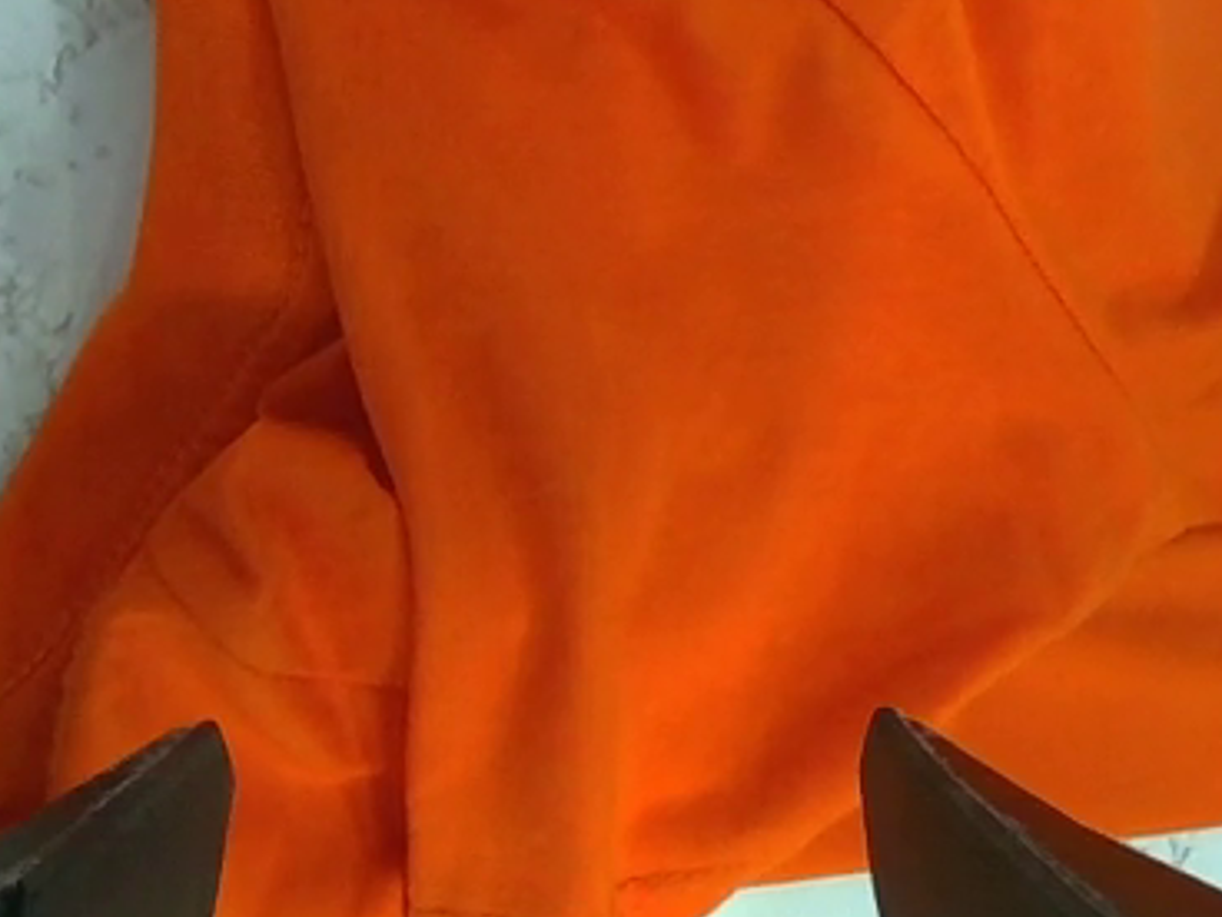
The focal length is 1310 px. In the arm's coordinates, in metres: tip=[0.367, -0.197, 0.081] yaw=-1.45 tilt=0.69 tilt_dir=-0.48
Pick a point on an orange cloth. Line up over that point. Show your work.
Orange cloth: pixel (775, 264)
Where the gripper would land: (420, 633)
Gap right in the image ≈ 0.061 m
Gap up in the image ≈ 0.048 m
Image right, in the arm's axes = (cos(yaw), sin(yaw)) = (cos(-1.45), sin(-1.45)) = (0.121, -0.993)
Image up, in the arm's axes = (-sin(yaw), cos(yaw)) = (0.993, 0.121)
Move = gap right · image right + gap up · image up = 0.061 · (0.121, -0.993) + 0.048 · (0.993, 0.121) = (0.055, -0.055) m
Goal = tip + move = (0.367, -0.197) + (0.055, -0.055) = (0.422, -0.252) m
Length of the move = √(0.055² + (-0.055)²) = 0.078 m
Lined up to begin with (within 0.02 m)? 0.078 ≥ 0.02, so no
